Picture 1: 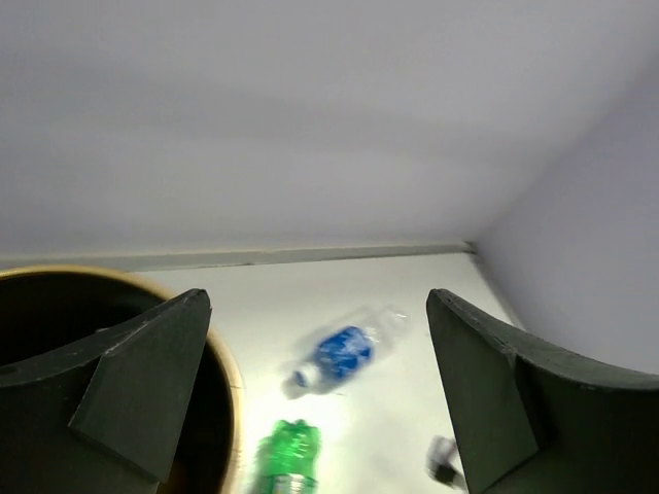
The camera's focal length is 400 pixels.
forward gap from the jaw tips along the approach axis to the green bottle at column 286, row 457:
0.025 m.
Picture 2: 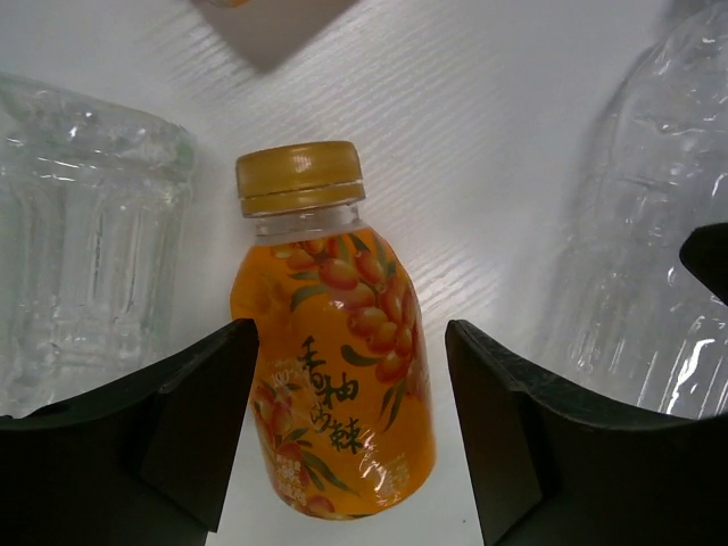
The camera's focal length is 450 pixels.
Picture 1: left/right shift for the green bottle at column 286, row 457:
0.046 m to the left.
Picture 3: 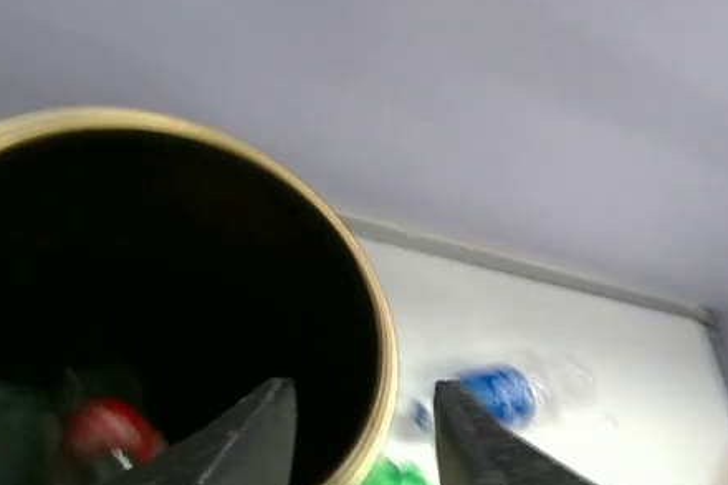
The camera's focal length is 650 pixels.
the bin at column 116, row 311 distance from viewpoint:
0.418 m.
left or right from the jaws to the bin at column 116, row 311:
Left.
